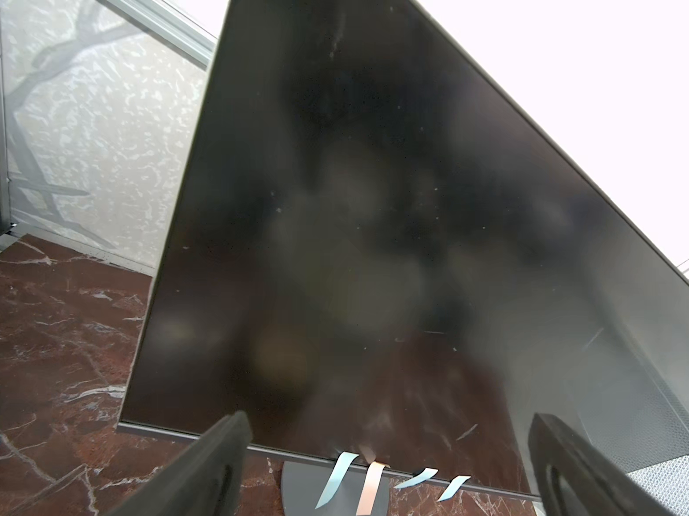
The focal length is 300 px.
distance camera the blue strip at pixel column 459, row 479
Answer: 402 mm
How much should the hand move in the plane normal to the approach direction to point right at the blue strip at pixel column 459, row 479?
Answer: 96 mm to the right, then 340 mm down
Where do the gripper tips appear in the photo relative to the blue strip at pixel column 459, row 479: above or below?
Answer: above
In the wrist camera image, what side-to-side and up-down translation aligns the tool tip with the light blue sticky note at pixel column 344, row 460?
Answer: 48 mm to the left, then 242 mm down
